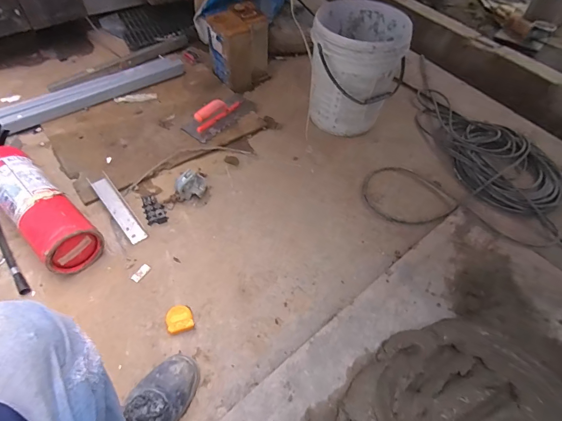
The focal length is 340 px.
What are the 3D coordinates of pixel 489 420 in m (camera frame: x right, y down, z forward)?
(0.393, 0.397, 0.638)

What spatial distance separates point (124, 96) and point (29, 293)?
2.481ft

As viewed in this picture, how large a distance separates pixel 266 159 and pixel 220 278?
441 mm

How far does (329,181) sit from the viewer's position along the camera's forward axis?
106.5 centimetres

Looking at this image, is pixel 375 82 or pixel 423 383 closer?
pixel 423 383

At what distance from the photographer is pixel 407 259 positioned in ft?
2.970

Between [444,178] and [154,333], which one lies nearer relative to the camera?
[154,333]

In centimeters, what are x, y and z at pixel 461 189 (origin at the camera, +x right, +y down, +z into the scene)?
(56.2, -6.7, 105.5)

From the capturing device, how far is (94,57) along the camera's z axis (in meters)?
1.420

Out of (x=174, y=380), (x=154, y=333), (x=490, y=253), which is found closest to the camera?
(x=174, y=380)

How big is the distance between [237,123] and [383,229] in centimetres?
61.9

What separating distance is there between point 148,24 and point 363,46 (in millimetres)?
1075

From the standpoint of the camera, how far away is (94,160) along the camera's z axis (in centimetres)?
106.2

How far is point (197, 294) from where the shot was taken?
83.2cm

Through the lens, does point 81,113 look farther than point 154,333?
Yes

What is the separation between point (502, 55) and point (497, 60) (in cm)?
2.6

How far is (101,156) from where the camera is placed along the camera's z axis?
3.540 feet

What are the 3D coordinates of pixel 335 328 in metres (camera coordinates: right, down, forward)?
(0.127, 0.276, 0.794)

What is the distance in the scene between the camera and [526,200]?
1.031 meters

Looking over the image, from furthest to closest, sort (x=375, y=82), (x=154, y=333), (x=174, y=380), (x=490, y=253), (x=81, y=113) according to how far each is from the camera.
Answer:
(x=81, y=113) > (x=375, y=82) > (x=490, y=253) > (x=154, y=333) > (x=174, y=380)

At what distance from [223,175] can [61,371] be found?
80.5 cm

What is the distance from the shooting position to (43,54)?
141.6 cm

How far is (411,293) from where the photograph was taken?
0.845 metres
